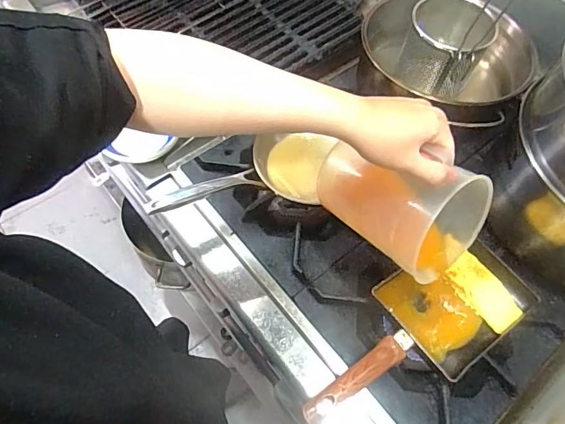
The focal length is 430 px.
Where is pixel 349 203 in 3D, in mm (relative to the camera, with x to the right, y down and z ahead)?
(87, -11, 555)

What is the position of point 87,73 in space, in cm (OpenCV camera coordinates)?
(-14.7, -10.4, 32.4)

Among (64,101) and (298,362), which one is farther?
(298,362)

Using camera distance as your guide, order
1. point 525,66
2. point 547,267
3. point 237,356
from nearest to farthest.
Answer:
point 547,267, point 525,66, point 237,356

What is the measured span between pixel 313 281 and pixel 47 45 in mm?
475

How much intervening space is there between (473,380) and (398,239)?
0.923ft

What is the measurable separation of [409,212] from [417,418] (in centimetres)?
30.8

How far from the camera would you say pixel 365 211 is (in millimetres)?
509

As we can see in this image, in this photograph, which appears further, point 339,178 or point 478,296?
point 478,296

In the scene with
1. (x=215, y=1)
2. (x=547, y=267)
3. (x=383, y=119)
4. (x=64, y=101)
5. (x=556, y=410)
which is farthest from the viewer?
(x=215, y=1)

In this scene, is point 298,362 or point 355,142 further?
point 298,362

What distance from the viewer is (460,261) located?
2.099 feet

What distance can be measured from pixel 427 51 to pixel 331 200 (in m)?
0.45

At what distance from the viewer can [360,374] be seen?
52.8 centimetres

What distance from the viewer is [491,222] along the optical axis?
73.6 cm

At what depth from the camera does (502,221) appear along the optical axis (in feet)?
2.37

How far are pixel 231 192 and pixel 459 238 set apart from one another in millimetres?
374

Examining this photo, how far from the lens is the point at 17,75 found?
0.27m

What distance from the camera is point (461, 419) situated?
575mm

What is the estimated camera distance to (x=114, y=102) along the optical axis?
0.35 metres

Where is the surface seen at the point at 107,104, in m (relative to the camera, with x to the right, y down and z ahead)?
(-0.138, -0.085, 0.339)

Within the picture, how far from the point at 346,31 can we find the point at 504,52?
32.4 cm

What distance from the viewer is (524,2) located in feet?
2.89
